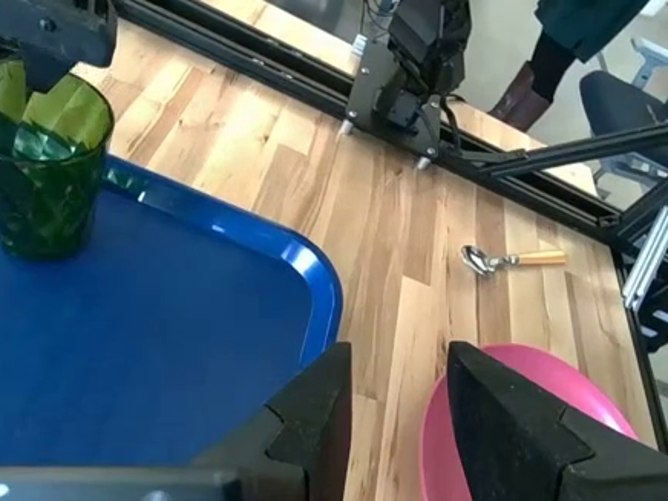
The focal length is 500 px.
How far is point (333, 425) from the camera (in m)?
0.07
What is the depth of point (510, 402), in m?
0.08
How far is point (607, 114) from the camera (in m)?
1.82
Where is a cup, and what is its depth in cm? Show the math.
Location: (28, 135)
Edge pixels: (1, 61), (85, 244)
Size in the image = √((85 - 1)² + (244 - 61)²) = 201 px
Actual size ≈ 12.9 cm
Distance = focal length × actual size / size in the image = 500 × 12.9 / 201 = 32.1 cm
